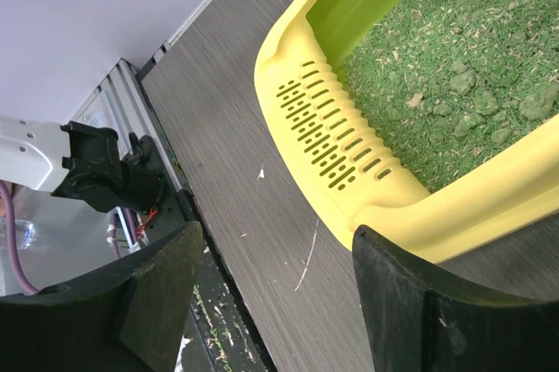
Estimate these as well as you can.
Question: What's the depth of the shallow yellow plastic litter box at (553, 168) in this frame (millimetres)?
Answer: about 177 millimetres

Question: How far left/right must the TCP travel to sit in line with the shallow yellow plastic litter box (millimetres)?
Answer: 148 millimetres right

